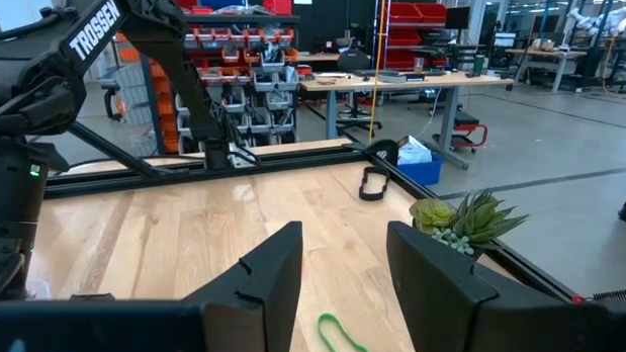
Prompt: Estimate the camera's range to the spot at column 588, row 18. (Unit: m) Number only.
Response: 4.69

Prompt: Find the depth of the spot at column 367, row 343. (Unit: m) Number only.
Response: 0.35

Prompt: Can you tell how far the spot at column 70, row 17 is from the camera? (Unit: m) Number only.
Response: 0.30

Prompt: If you stretched a string from the spot at column 367, row 343 straight to the spot at column 556, row 186, how long would it be? (Unit: m) Number only.
Response: 2.81

Prompt: Tell me how far into the scene the spot at column 556, row 186 sits, measured from the camera. (Unit: m) Number only.
Response: 2.50

